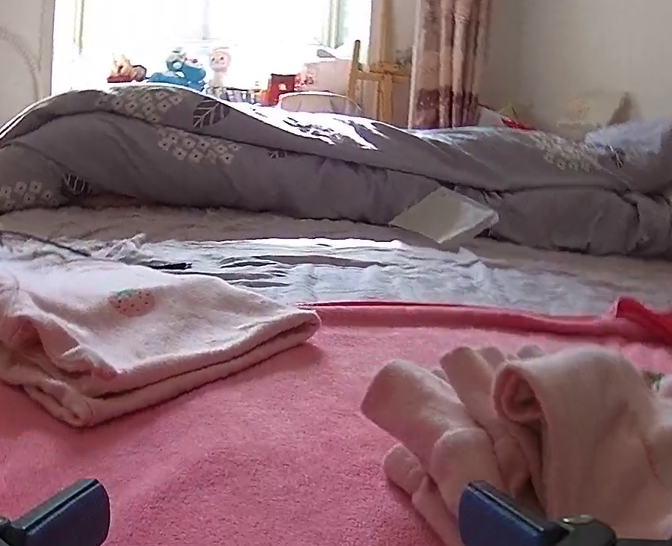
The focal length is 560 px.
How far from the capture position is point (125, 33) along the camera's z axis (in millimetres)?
2757

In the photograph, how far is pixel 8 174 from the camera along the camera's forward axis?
0.859 metres

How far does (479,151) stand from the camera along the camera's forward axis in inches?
42.36

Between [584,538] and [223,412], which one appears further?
[223,412]

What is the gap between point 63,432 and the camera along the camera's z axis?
0.227m

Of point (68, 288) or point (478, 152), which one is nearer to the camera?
point (68, 288)

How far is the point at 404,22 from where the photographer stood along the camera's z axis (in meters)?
2.400

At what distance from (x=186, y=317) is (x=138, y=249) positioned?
296mm

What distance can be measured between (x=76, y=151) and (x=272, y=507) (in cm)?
88.8

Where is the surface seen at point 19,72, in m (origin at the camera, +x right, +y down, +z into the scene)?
(-1.332, -0.928, 2.046)

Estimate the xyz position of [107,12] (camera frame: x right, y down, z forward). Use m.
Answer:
(-1.215, -1.503, 2.702)

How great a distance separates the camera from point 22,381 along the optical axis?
0.843 feet

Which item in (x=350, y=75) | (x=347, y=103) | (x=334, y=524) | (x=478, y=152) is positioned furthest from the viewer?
(x=350, y=75)

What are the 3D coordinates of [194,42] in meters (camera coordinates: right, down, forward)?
(-0.750, -1.307, 2.865)

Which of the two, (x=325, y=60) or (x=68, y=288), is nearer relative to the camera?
(x=68, y=288)

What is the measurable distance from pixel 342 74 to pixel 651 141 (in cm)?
156.5

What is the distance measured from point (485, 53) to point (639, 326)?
211.1 centimetres

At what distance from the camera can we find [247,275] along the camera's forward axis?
0.565 meters

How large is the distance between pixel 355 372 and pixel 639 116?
6.470 ft

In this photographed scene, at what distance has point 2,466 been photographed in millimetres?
188

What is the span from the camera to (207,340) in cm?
33.7

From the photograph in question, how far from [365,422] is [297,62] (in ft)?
8.816

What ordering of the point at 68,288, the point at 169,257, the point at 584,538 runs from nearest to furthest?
the point at 584,538
the point at 68,288
the point at 169,257
